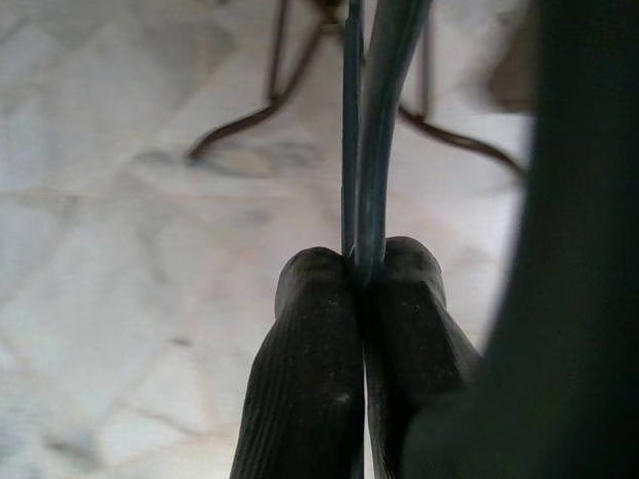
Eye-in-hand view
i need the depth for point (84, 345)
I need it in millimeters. That's 766 millimeters.
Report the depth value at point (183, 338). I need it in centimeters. It's about 73.9 centimeters away.
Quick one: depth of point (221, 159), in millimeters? Roughly 833 millimeters.
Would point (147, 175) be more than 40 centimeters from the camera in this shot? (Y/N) Y
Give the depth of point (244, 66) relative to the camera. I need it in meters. Its depth is about 0.878 meters.
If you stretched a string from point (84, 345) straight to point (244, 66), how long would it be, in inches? Somewhere around 24.9 inches.
